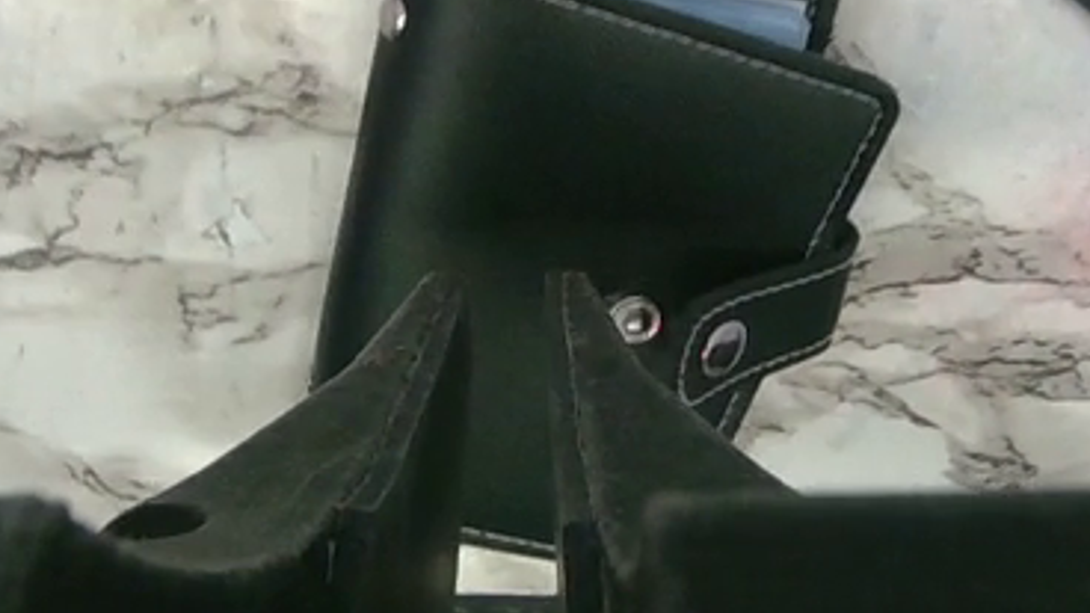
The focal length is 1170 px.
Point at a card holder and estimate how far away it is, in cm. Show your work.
Position in the image: (593, 99)
Endpoints: (349, 192), (846, 289)
Size in pixels = √((846 - 349)² + (289 - 192)²) = 506 px
True size ≈ 8.3 cm
Depth = focal length · true size / size in pixels = 1170 · 8.3 / 506 = 19.2 cm
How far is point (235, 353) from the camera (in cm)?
21.6
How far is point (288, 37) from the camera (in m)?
0.190
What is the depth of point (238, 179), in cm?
20.1
